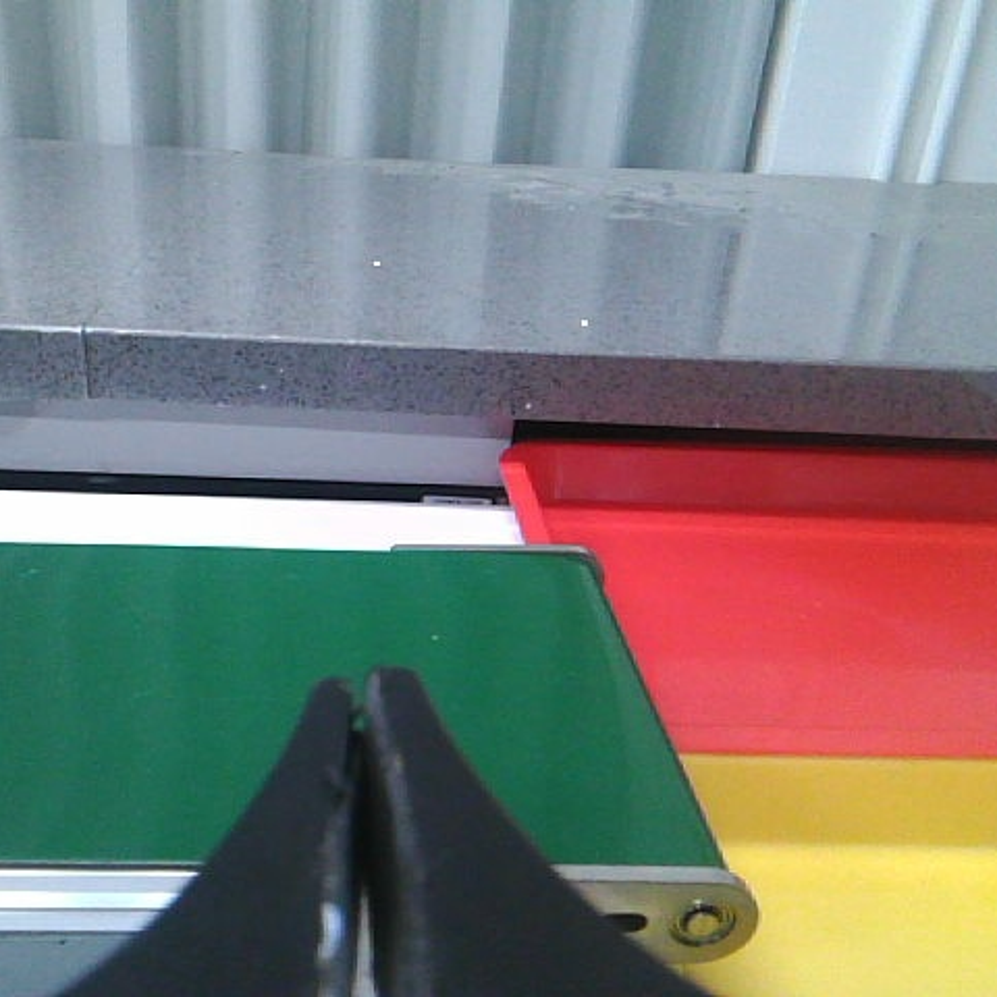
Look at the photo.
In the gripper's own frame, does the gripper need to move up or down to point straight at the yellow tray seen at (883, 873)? down
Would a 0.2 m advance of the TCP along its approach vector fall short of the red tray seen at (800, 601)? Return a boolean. true
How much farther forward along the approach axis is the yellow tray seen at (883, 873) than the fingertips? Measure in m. 0.173 m
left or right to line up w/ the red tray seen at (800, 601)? right
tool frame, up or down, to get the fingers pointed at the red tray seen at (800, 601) down
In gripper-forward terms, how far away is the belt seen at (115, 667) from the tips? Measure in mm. 173 mm
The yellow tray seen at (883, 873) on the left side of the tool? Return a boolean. false
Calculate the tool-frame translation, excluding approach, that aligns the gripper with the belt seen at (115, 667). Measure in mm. left by 78 mm / down by 94 mm
